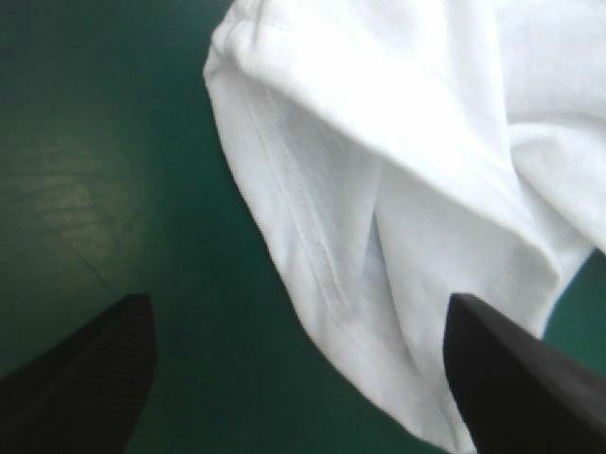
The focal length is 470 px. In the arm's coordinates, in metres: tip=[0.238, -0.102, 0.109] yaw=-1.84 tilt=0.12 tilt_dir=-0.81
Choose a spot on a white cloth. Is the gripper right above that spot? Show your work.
White cloth: at (413, 144)
Going straight down, the gripper lands at: (298, 278)
Offset right in the image ≈ 0.035 m
Offset up in the image ≈ 0.042 m
Image right, in the arm's axes = (cos(yaw), sin(yaw)) = (cos(-1.84), sin(-1.84)) = (-0.266, -0.964)
Image up, in the arm's axes = (-sin(yaw), cos(yaw)) = (0.964, -0.266)
Move = offset right × image right + offset up × image up = 0.035 × (-0.266, -0.964) + 0.042 × (0.964, -0.266) = (0.031, -0.045) m
Goal = tip + move = (0.238, -0.102) + (0.031, -0.045) = (0.269, -0.147) m
Distance to move = √(0.031² + (-0.045)²) = 0.055 m
Lined up (within 0.02 m)? 0.055 ≥ 0.02, so no
